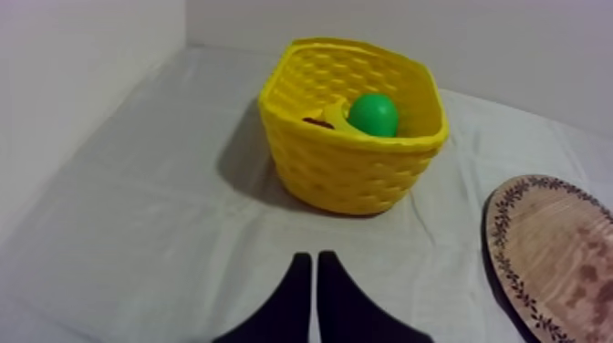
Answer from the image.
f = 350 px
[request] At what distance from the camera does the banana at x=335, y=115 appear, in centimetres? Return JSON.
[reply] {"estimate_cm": 45.8}
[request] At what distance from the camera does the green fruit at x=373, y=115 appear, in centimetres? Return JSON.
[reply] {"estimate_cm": 43.9}
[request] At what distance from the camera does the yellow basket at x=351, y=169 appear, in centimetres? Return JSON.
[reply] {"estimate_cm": 32.2}
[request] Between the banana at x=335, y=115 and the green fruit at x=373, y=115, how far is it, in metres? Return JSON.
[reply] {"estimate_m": 0.051}
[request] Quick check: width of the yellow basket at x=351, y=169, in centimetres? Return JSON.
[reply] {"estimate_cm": 18.4}
